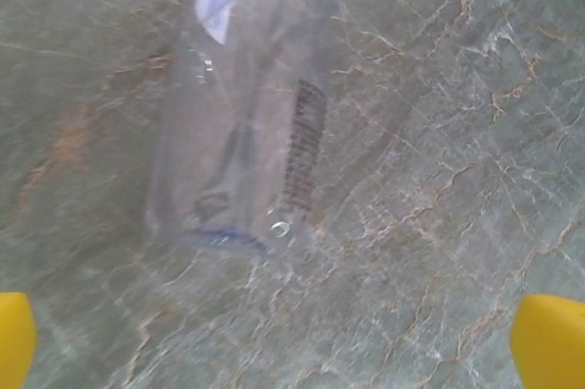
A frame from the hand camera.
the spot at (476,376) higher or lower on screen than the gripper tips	lower
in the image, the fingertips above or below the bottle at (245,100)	below
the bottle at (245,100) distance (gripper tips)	69 millimeters
